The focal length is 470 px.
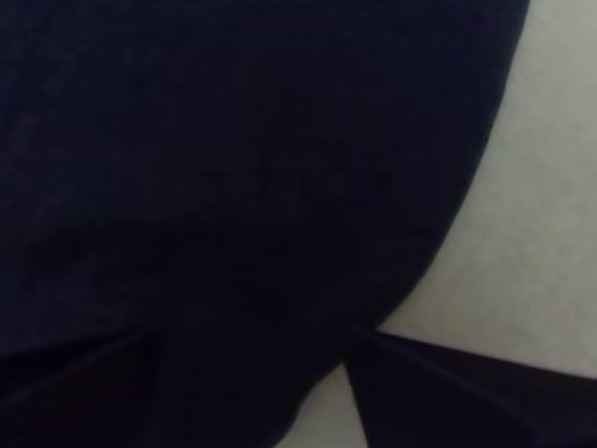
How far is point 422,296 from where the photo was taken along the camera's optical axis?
0.431 feet

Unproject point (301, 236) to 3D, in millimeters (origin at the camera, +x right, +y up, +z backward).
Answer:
(1, -3, -128)

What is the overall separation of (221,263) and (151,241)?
21mm

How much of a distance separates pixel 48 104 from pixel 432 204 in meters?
0.121

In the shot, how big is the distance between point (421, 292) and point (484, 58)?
2.88 inches

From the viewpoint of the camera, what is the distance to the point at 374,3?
131 millimetres

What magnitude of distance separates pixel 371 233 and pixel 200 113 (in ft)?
0.194

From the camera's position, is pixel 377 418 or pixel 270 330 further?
pixel 270 330

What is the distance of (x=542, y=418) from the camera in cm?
4.8

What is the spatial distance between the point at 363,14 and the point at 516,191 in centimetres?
7.0

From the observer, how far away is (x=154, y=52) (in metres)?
0.132

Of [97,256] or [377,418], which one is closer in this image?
[377,418]

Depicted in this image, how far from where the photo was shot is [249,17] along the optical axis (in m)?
0.132

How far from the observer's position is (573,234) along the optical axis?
13.1 cm

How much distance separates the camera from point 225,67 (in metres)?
0.131

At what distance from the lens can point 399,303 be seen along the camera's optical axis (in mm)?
131

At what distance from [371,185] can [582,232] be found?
0.236 ft

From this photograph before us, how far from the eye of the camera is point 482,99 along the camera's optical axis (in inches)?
5.16

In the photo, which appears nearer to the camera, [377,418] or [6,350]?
[377,418]

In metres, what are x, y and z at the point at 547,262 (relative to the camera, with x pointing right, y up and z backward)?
(0.077, -0.012, -0.131)

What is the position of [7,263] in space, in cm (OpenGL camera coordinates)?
(-9.3, -1.3, -13.1)
